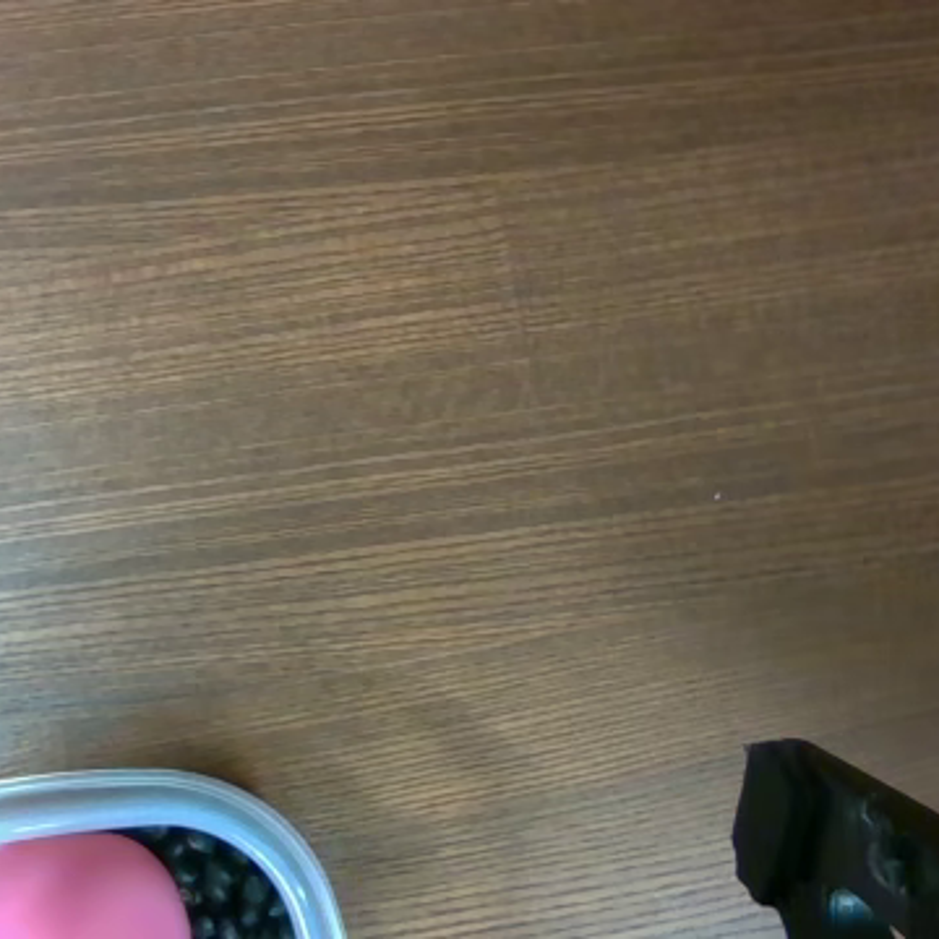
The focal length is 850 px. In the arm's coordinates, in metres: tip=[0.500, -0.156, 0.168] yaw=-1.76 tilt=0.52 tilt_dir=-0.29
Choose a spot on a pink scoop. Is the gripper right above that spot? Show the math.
Pink scoop: pixel (76, 885)
Spot straight below the gripper: (323, 624)
Gap right in the picture ≈ -0.059 m
Gap up in the picture ≈ -0.056 m
Picture right, in the arm's axes = (cos(yaw), sin(yaw)) = (cos(-1.76), sin(-1.76)) = (-0.188, -0.982)
Picture up, in the arm's axes = (-sin(yaw), cos(yaw)) = (0.982, -0.188)
Move = gap right × picture right + gap up × picture up = -0.059 × (-0.188, -0.982) + (-0.056) × (0.982, -0.188) = (-0.044, 0.068) m
Goal = tip + move = (0.500, -0.156) + (-0.044, 0.068) = (0.456, -0.088) m
Length of the move = √((-0.044)² + 0.068²) = 0.081 m
Lined up (within 0.02 m)? 0.081 ≥ 0.02, so no
